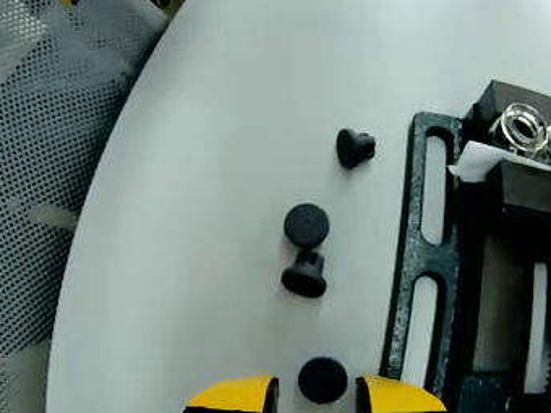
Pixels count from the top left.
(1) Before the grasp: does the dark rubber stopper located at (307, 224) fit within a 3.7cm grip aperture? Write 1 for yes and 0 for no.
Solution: 1
